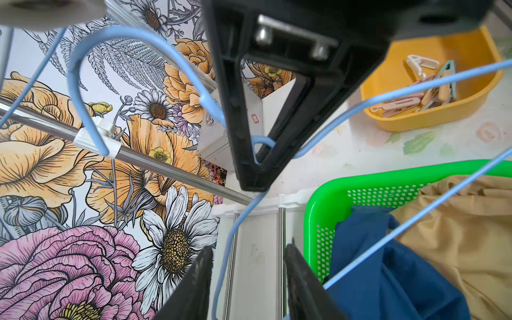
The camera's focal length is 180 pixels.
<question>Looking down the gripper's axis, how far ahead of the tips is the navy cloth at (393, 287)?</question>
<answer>4.0 cm</answer>
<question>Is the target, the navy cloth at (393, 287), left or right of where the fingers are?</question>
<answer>right</answer>
